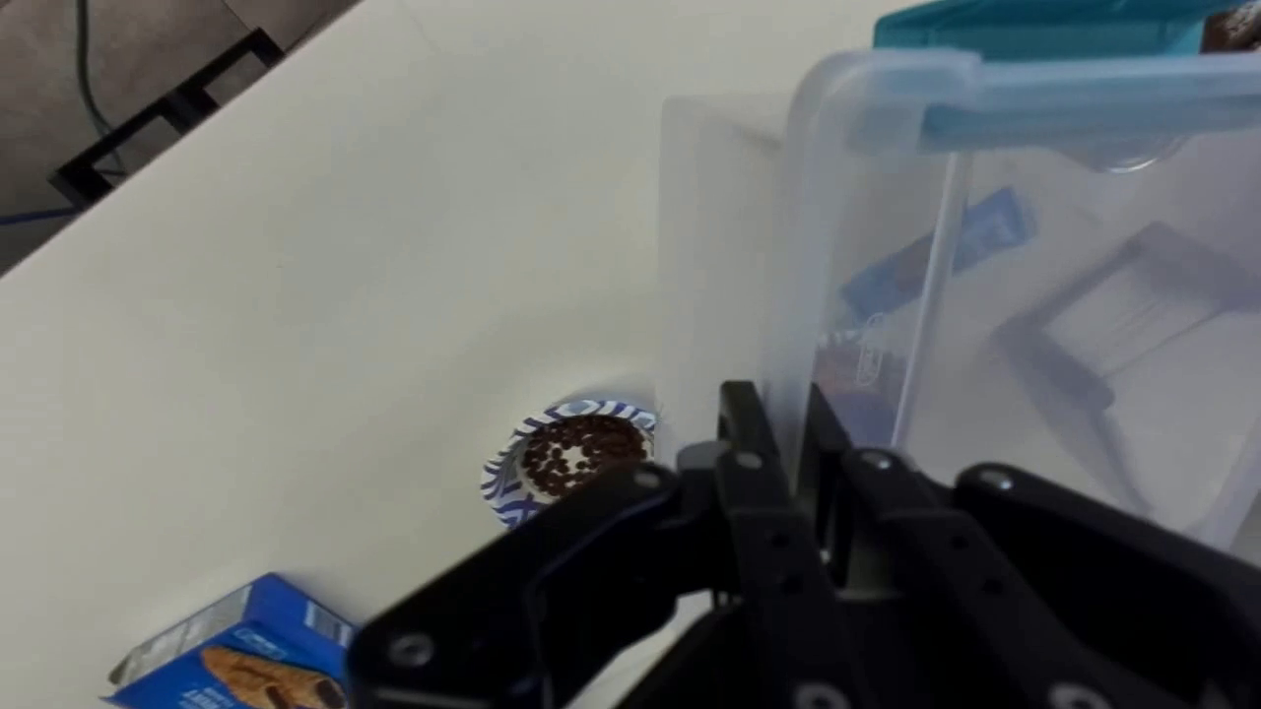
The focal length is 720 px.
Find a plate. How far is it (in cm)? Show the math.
Location: (501, 484)
Endpoints: (482, 491), (645, 409)
Apparent size = √((645 - 482)² + (491 - 409)²) = 182 px
True size ≈ 13.0 cm
Distance from the camera = focal length · true size / apparent size = 720 · 13.0 / 182 = 51.4 cm
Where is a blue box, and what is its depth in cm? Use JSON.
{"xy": [245, 655], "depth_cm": 55.7}
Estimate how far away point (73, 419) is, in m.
0.468
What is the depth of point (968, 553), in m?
0.095
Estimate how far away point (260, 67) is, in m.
0.607
